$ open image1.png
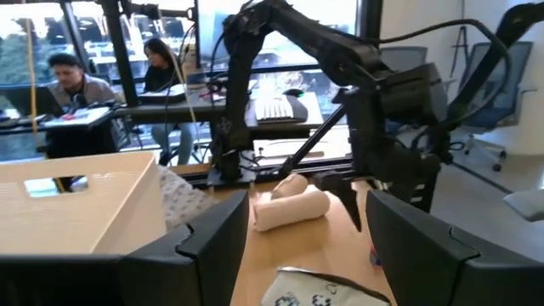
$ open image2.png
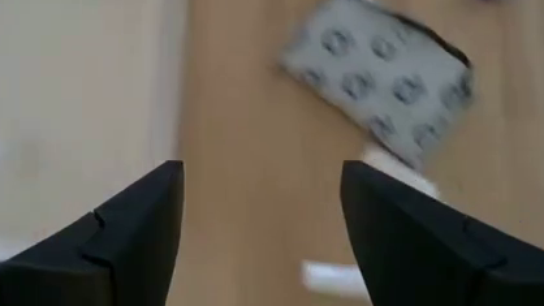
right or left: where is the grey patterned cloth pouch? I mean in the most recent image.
right

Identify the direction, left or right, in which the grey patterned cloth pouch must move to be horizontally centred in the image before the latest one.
right

